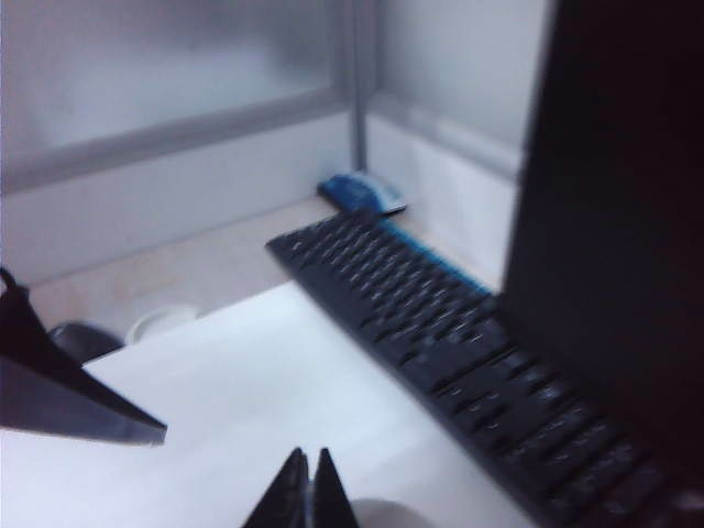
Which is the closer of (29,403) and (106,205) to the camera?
(29,403)

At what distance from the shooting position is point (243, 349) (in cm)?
47.2

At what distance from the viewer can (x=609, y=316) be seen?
270 mm

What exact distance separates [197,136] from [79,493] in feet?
1.502

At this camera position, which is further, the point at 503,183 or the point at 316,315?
the point at 503,183

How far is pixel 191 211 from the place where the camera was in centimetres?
70.9

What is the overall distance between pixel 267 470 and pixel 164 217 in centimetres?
43.6

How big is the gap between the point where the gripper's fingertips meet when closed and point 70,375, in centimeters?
14.6

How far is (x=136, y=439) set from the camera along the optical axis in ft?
0.679

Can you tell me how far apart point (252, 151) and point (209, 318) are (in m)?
0.299

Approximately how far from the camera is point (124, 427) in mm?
203

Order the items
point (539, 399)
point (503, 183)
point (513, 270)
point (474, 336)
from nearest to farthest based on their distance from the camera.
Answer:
point (513, 270) → point (539, 399) → point (474, 336) → point (503, 183)

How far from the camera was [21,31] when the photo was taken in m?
0.521

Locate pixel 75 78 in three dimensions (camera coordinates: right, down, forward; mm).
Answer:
(-320, -208, 569)

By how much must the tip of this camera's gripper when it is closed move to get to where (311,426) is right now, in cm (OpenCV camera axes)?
(-2.8, 9.3, 30.3)

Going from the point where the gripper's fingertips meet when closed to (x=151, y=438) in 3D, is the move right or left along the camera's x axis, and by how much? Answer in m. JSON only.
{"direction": "left", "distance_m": 0.077}

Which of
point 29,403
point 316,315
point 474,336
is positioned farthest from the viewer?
point 316,315

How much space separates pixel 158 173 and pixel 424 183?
1.169ft

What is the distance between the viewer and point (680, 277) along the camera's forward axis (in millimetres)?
228

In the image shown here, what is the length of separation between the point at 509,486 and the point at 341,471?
0.386 feet

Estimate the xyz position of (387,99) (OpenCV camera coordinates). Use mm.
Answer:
(42, -233, 717)

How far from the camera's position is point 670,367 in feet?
0.812

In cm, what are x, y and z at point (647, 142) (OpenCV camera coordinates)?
(12.7, -5.3, 22.1)

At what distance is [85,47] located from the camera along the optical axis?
56.0cm

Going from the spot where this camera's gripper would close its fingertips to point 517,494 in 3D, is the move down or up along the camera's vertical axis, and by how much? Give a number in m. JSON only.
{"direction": "down", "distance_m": 0.113}

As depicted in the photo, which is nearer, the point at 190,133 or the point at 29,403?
the point at 29,403

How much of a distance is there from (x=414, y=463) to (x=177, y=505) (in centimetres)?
16.9
